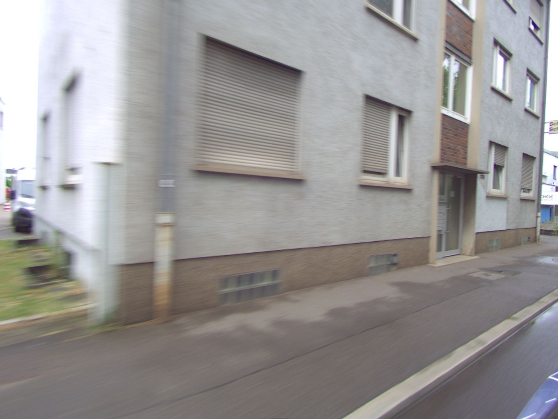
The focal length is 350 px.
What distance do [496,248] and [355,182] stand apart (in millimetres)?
7244

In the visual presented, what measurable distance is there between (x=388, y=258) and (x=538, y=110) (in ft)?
36.1

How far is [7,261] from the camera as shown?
7.05 metres

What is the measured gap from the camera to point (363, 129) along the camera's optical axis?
20.9 feet

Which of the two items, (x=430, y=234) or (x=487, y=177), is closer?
(x=430, y=234)

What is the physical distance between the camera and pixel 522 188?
12105mm

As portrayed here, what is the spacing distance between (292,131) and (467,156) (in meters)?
6.46

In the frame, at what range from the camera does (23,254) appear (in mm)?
7749

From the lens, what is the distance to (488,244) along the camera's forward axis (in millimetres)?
10313

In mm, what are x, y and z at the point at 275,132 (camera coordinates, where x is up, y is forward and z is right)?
(1089, 5077, -48)

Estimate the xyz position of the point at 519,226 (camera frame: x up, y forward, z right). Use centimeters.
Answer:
(-57, 1212, 846)

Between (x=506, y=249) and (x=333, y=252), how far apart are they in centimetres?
812

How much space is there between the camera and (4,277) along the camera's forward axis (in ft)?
18.6

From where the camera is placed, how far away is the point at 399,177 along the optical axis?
7.30 m

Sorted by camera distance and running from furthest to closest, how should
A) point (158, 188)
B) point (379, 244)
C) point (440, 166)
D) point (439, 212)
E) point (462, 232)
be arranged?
1. point (462, 232)
2. point (439, 212)
3. point (440, 166)
4. point (379, 244)
5. point (158, 188)

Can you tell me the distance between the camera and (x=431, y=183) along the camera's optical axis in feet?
26.0

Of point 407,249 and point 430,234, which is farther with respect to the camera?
point 430,234

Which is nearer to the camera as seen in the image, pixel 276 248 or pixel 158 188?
pixel 158 188

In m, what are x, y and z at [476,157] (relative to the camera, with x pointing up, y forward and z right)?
(1.36, 9.45, 5.41)

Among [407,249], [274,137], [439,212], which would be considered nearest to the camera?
[274,137]

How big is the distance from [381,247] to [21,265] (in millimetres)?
6853

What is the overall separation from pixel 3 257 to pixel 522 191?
15241mm

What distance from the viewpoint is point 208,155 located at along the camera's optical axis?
4.38 m
